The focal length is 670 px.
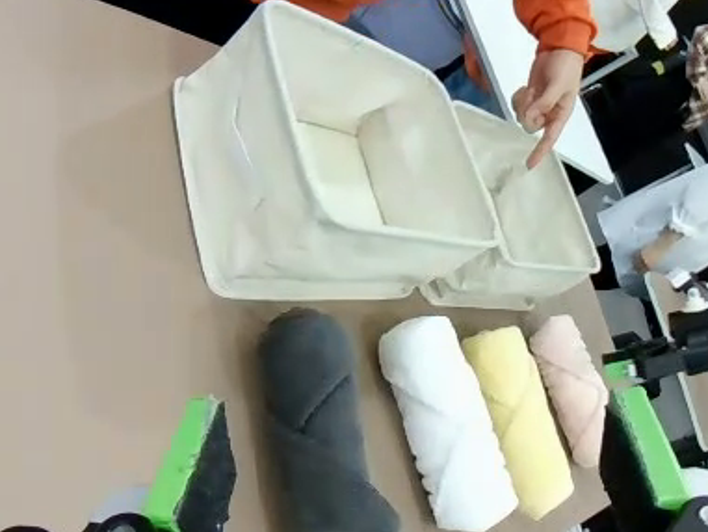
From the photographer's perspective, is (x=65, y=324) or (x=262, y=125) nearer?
(x=65, y=324)

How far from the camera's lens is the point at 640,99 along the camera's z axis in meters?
3.966

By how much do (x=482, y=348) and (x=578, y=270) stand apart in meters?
0.200

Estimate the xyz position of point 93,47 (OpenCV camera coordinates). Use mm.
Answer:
(-237, -191, 553)

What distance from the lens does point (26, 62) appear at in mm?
492

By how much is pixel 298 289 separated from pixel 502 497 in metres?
0.277

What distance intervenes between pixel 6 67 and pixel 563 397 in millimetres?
781

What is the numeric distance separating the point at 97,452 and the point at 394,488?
29.8 centimetres

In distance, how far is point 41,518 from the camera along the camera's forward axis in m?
0.375

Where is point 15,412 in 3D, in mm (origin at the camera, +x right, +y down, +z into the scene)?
(-218, 96, 391)

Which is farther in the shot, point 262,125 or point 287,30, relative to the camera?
point 287,30

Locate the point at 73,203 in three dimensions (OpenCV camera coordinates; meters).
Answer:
(-0.216, -0.045, 0.485)

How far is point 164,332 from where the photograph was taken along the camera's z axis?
1.651ft

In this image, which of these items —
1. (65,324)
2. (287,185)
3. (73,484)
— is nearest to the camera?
(73,484)

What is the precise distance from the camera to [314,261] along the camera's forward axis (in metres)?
0.539

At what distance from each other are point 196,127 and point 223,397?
0.772ft

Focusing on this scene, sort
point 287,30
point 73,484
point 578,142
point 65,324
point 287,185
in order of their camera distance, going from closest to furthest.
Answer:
point 73,484
point 65,324
point 287,185
point 287,30
point 578,142

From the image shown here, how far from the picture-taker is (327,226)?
488 mm

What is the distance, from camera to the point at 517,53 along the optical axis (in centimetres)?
148.8

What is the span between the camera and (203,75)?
0.587 meters

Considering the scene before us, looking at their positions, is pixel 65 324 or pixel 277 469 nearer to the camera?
pixel 65 324

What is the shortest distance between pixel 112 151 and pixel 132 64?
104 mm

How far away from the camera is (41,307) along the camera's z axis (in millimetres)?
433
